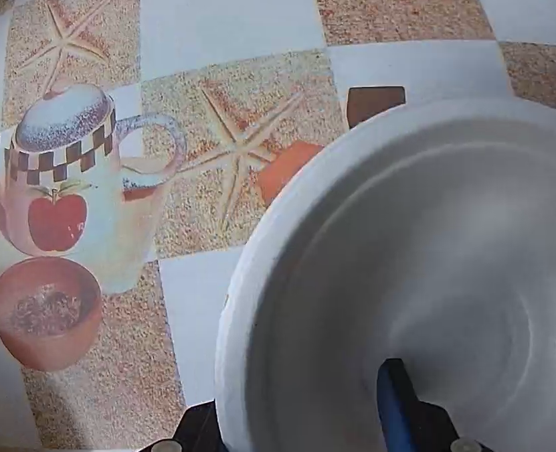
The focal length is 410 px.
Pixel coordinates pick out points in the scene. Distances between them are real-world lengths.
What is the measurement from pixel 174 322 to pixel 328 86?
0.10 meters

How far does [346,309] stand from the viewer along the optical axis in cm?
11.2

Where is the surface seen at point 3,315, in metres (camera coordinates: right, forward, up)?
(-0.115, 0.142, -0.034)

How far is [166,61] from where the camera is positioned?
14.4cm

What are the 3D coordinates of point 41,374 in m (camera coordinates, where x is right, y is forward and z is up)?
(-0.097, 0.141, -0.057)

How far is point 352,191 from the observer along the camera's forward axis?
9.4 centimetres

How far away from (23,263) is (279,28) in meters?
0.13

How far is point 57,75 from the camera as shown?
5.75 inches

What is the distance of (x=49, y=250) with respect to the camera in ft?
0.47

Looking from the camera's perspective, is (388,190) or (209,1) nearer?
(388,190)

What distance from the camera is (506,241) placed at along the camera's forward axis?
0.355ft

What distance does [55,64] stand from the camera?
5.77 inches

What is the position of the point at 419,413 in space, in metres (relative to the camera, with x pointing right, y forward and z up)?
(0.033, 0.087, -0.044)

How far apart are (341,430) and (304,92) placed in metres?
0.11

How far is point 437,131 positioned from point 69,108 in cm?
13.4

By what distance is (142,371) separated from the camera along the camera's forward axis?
0.14 metres

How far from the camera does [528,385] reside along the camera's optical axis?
10.9cm

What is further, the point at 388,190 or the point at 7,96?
the point at 7,96

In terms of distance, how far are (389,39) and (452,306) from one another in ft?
0.32

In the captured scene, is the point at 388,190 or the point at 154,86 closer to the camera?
the point at 388,190

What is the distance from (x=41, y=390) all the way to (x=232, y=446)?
0.10m
